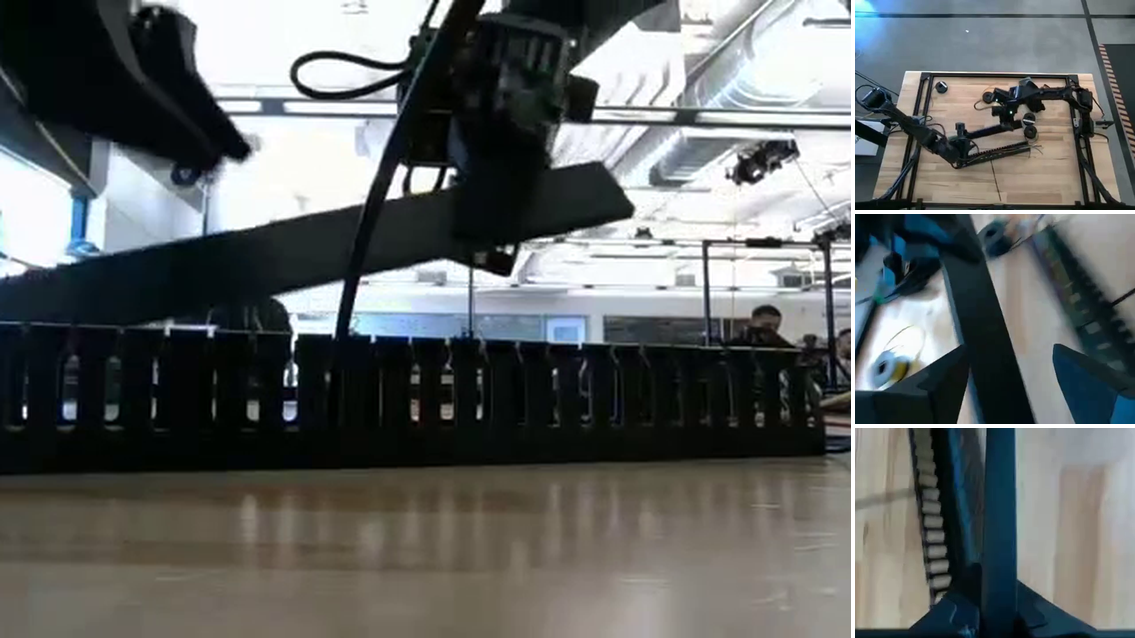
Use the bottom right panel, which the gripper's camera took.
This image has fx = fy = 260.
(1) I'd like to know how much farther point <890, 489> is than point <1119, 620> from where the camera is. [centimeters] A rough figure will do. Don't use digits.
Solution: Thirteen centimetres.
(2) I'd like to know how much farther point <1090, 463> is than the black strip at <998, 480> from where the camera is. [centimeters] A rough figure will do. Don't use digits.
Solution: Thirteen centimetres.
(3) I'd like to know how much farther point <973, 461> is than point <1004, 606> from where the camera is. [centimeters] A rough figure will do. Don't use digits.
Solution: Seventeen centimetres.
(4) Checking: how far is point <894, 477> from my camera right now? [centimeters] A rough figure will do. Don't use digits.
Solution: Thirty-two centimetres.
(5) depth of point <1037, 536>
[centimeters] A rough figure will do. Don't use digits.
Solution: Twenty-two centimetres.
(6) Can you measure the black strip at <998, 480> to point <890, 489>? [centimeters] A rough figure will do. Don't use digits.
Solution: Twenty-eight centimetres.
